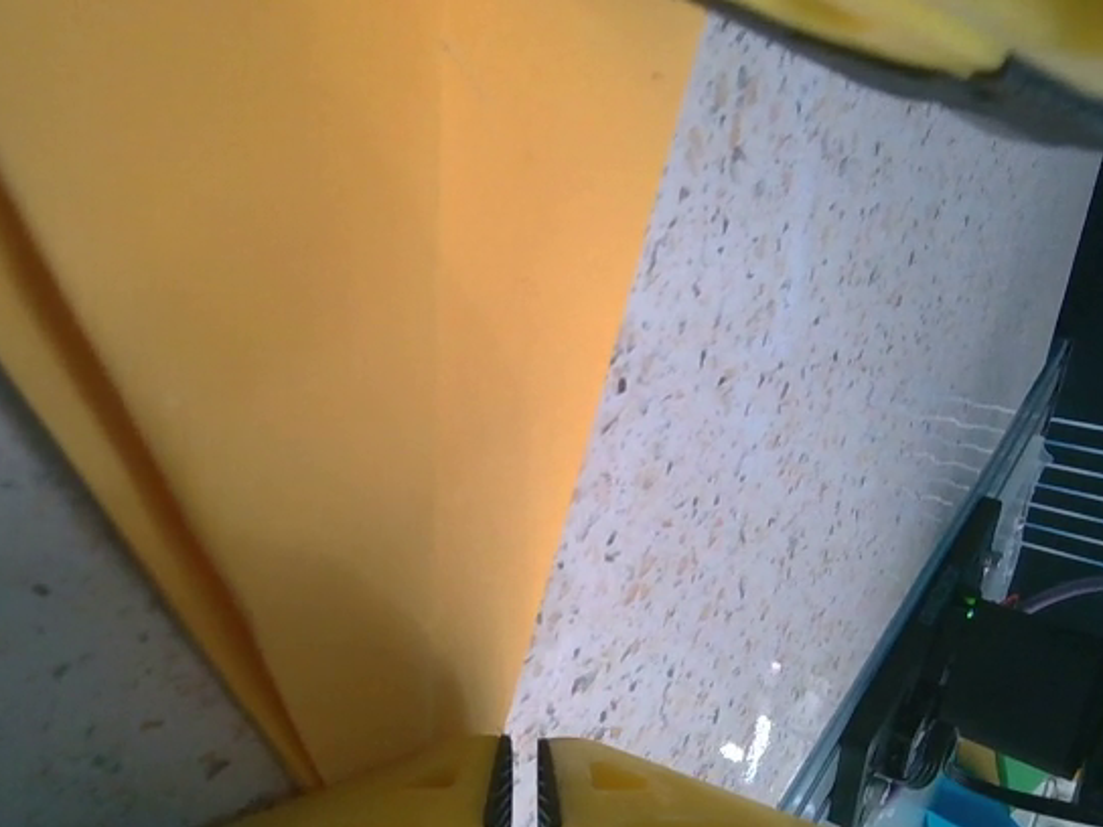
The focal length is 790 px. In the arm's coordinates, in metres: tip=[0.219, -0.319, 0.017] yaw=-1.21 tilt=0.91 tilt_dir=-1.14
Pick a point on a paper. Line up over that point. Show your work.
Paper: at (353, 365)
Spot straight below the gripper: (472, 745)
Gap right in the image ≈ -0.016 m
Gap up in the image ≈ 0.052 m
Image right, in the arm's axes = (cos(yaw), sin(yaw)) = (cos(-1.21), sin(-1.21)) = (0.353, -0.936)
Image up, in the arm's axes = (-sin(yaw), cos(yaw)) = (0.936, 0.353)
Move = gap right * image right + gap up * image up = -0.016 * (0.353, -0.936) + 0.052 * (0.936, 0.353) = (0.043, 0.033) m
Target = tip + move = (0.219, -0.319) + (0.043, 0.033) = (0.262, -0.286) m
Distance to move = sqrt(0.043^2 + 0.033^2) = 0.054 m
Lined up already (within 0.02 m)? 0.054 >= 0.02, so no
